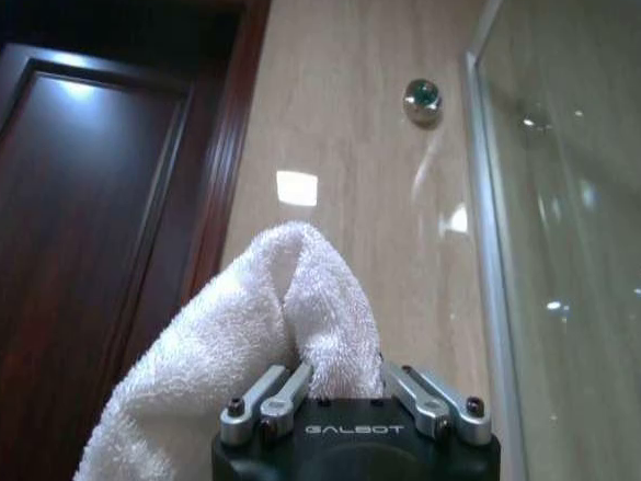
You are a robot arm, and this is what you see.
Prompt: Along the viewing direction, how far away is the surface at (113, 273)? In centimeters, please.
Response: about 74.6 cm

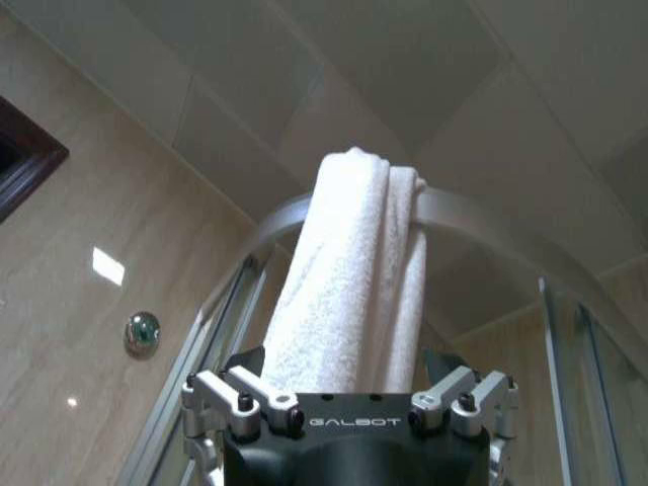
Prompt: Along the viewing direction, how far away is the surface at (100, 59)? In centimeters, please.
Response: about 104.7 cm

